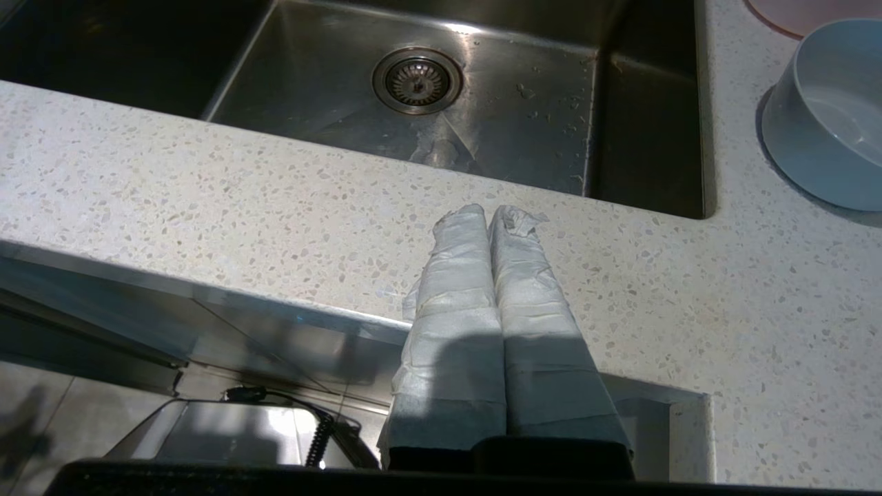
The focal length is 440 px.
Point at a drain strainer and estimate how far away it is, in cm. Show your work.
Location: (417, 80)
Endpoints: (373, 81), (461, 81)
Apparent size = 461 - 373 = 88 px
Real size ≈ 11.5 cm
Depth = focal length · real size / apparent size = 440 · 11.5 / 88 = 57.5 cm
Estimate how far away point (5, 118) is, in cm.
26.5
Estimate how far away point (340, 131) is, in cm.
54.3
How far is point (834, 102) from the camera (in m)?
0.292
